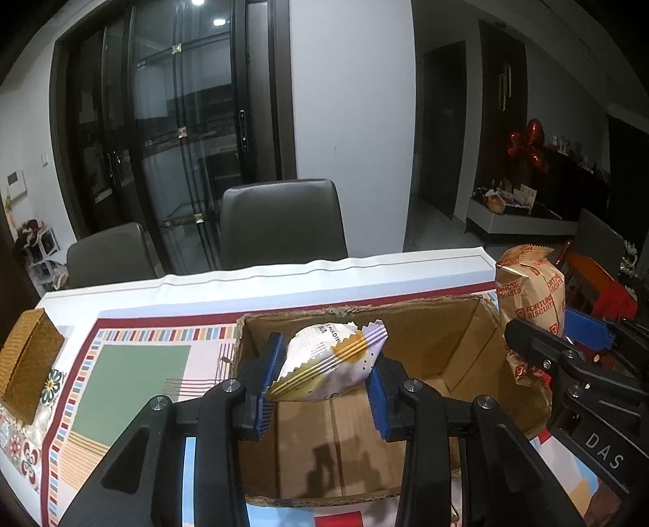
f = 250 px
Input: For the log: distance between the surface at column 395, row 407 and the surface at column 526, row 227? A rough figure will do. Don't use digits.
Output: Two hundred sixty-seven centimetres
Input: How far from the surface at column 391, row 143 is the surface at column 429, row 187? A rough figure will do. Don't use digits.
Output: Two hundred twenty-four centimetres
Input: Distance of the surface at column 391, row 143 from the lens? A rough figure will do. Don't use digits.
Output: One hundred seven centimetres
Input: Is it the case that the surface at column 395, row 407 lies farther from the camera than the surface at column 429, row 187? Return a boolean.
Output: False
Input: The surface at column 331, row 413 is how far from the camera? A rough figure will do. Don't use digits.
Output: Twenty-six centimetres
